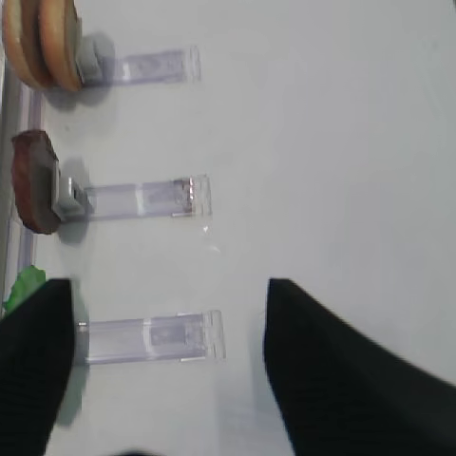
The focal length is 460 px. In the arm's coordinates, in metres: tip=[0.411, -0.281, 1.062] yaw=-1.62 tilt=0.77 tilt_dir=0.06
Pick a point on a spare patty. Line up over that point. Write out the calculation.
Spare patty: at (33, 180)
Going straight down, the gripper lands at: (199, 371)
Error right in the picture ≈ -0.123 m
Error up in the picture ≈ 0.134 m
Picture right, in the arm's axes = (cos(yaw), sin(yaw)) = (cos(-1.62), sin(-1.62)) = (-0.049, -0.999)
Picture up, in the arm's axes = (-sin(yaw), cos(yaw)) = (0.999, -0.049)
Move = error right × picture right + error up × picture up = -0.123 × (-0.049, -0.999) + 0.134 × (0.999, -0.049) = (0.140, 0.116) m
Target = tip + move = (0.411, -0.281) + (0.140, 0.116) = (0.551, -0.165) m
Length of the move = √(0.140² + 0.116²) = 0.182 m
Lined up before moving (within 0.02 m)? 0.182 ≥ 0.02, so no
